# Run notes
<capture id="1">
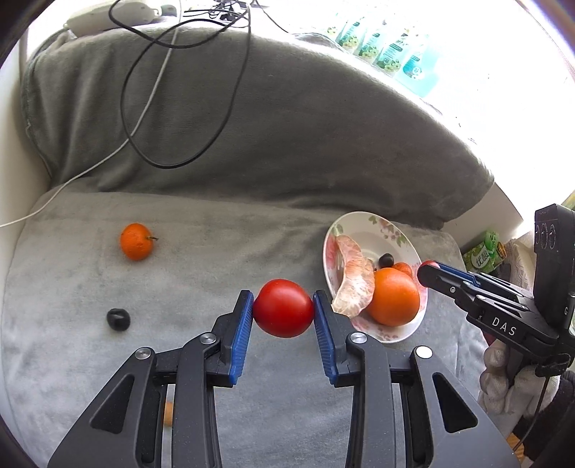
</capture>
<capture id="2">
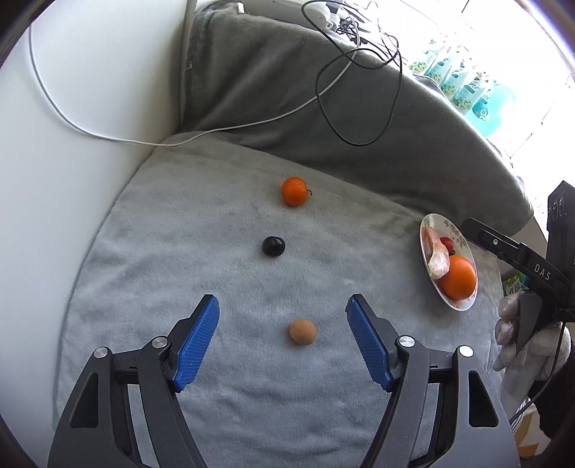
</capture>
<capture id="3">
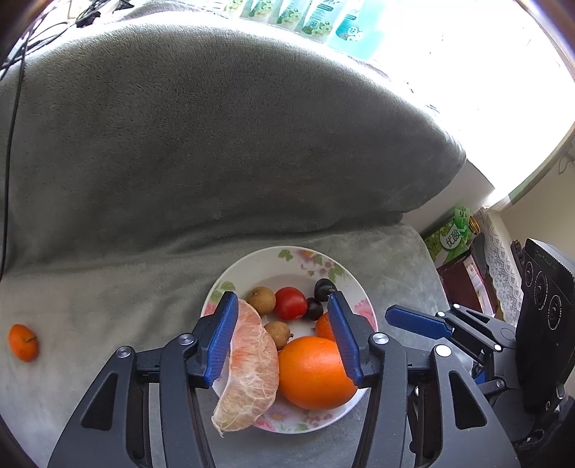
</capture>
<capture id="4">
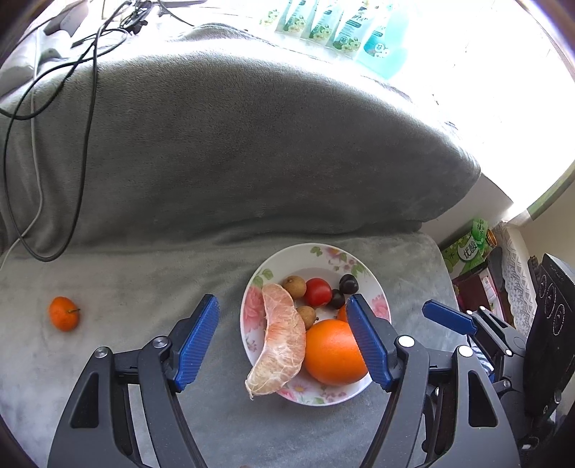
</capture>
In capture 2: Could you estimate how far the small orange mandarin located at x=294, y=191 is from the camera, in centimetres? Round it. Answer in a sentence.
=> It's about 26cm away.
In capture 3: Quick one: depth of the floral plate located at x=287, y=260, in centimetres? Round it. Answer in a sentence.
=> It's 22cm away.
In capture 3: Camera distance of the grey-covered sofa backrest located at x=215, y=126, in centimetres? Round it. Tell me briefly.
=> 13cm or so.
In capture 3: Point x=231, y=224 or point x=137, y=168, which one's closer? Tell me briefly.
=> Point x=137, y=168, by the look of it.
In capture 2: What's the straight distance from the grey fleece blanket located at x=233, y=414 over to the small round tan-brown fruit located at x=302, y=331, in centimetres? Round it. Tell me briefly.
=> 10cm or so.
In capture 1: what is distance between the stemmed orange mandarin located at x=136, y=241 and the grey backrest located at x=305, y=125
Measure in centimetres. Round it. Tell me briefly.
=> Roughly 21cm in a straight line.
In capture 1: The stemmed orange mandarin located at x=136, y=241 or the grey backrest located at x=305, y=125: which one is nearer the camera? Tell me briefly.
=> The stemmed orange mandarin, it seems.
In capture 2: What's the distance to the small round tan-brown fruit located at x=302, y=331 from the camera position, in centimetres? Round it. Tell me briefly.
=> 19cm or so.
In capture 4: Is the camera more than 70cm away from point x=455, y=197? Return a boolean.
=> False
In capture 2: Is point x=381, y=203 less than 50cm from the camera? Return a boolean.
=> True
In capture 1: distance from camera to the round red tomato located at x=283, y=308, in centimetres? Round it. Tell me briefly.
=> Approximately 10cm.
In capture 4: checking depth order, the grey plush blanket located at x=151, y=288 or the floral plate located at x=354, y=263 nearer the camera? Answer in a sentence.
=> The grey plush blanket is closest.
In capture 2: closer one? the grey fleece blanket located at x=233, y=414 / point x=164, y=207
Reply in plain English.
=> The grey fleece blanket located at x=233, y=414, by the look of it.
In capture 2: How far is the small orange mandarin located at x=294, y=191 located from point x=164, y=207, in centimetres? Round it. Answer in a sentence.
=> They're about 16cm apart.
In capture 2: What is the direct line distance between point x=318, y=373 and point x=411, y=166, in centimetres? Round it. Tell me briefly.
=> Roughly 34cm.
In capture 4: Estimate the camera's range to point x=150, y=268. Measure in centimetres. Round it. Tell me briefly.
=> Depth: 20cm.
